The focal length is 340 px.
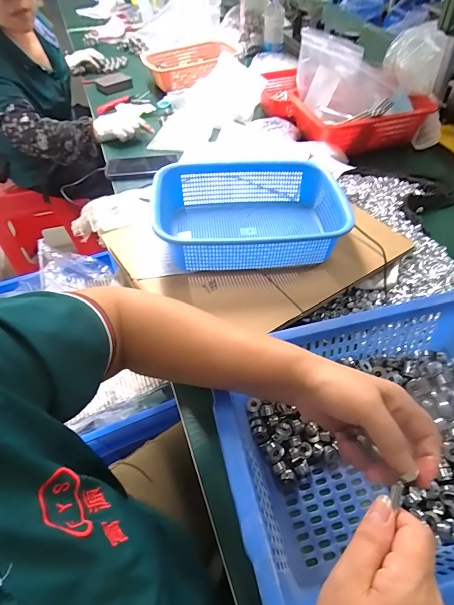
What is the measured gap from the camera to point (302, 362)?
0.30 meters

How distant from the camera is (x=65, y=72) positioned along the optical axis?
114.3 cm

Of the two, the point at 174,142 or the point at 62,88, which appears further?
the point at 62,88

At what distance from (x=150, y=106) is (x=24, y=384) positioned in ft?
3.39

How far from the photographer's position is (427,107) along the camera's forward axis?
0.79 m

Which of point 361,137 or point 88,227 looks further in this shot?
point 361,137

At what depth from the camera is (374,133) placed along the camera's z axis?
0.79m

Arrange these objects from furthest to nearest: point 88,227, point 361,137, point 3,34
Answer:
point 3,34 → point 361,137 → point 88,227

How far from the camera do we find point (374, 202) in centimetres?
68.3

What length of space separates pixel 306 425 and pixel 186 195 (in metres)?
0.43

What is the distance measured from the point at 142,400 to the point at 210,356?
0.59 meters

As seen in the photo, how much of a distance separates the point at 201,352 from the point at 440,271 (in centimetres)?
45.8

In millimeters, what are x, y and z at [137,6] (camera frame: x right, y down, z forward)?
(-361, -1219, 1562)

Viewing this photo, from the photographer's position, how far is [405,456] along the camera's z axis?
0.811ft

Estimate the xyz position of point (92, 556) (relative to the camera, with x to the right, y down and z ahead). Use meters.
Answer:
(-0.079, 0.151, 0.197)

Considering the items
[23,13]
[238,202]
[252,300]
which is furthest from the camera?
[23,13]

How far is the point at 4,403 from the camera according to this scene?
8.46 inches

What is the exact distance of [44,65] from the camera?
1.17 metres

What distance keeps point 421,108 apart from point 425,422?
0.81 metres

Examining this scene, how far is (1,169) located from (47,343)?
4.329ft

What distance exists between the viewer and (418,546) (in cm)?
19.6

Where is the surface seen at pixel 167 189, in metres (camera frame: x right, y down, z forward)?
(-0.095, -0.184, 0.592)

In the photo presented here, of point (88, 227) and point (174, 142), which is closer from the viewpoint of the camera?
point (88, 227)
